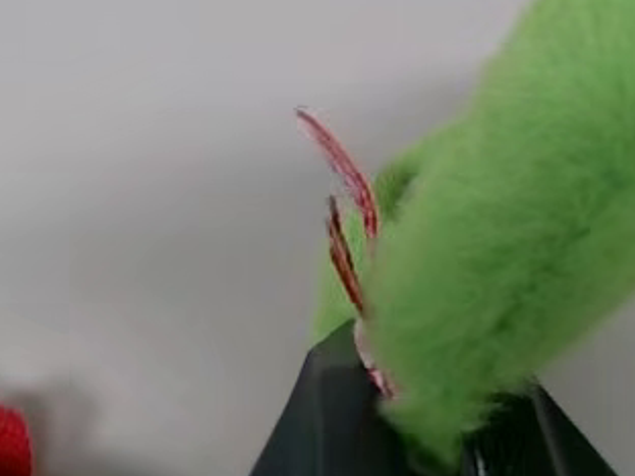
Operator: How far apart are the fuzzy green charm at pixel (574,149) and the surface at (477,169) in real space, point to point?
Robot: 0.3 inches
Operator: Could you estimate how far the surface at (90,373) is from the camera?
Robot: 4.8 inches
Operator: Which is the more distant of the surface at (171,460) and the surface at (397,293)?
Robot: The surface at (171,460)
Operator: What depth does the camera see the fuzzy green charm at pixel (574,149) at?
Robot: 2.4 inches
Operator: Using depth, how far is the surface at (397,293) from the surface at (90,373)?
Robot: 2.8 inches
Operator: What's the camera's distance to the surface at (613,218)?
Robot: 2.4 inches
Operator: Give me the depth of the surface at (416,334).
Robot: 2.6 inches
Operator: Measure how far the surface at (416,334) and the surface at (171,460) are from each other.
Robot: 2.5 inches
